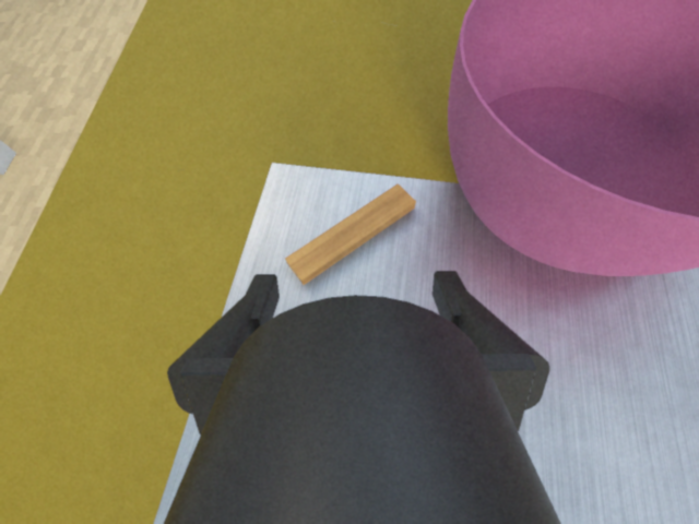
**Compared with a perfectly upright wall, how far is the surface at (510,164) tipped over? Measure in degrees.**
2°

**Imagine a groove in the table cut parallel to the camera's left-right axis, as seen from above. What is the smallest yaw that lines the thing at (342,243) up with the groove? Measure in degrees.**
37°

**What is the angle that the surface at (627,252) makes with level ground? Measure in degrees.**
84°

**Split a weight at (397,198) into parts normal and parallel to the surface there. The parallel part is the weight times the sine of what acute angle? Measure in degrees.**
0°

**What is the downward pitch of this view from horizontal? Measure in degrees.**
64°

